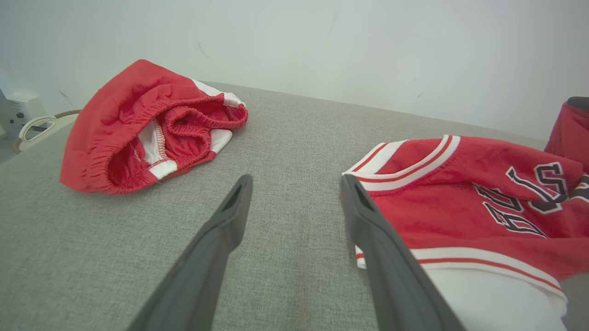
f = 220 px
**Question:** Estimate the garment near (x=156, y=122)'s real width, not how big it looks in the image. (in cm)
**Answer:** 10.8 cm

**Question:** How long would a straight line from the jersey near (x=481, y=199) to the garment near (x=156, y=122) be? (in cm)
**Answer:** 30.8 cm

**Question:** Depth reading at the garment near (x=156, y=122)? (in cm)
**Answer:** 19.9 cm

